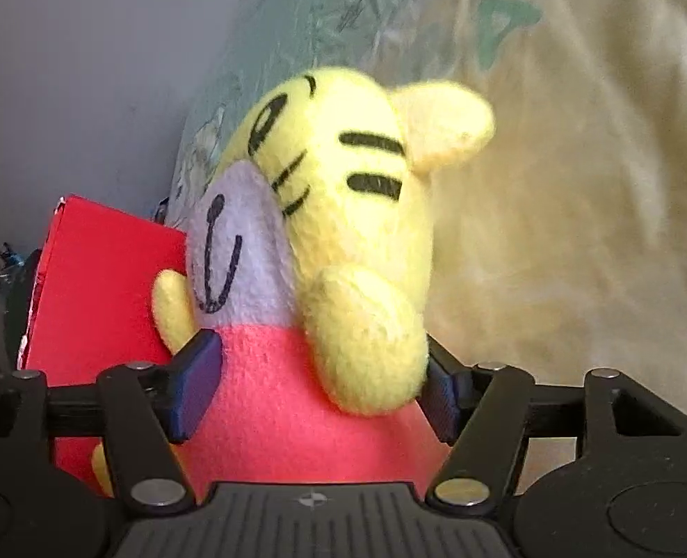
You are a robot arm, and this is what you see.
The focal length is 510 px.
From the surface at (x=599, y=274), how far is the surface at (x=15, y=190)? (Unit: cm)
Approximately 95.6 cm.
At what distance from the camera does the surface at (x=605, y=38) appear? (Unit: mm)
The camera is 136 mm from the surface at (x=605, y=38).
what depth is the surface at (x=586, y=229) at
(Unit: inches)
The surface at (x=586, y=229) sits about 5.3 in away.
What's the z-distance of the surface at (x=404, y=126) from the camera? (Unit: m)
Roughly 0.120 m from the viewpoint.
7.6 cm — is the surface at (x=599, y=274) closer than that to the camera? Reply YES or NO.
NO.
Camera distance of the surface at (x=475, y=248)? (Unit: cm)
17.1 cm from the camera.
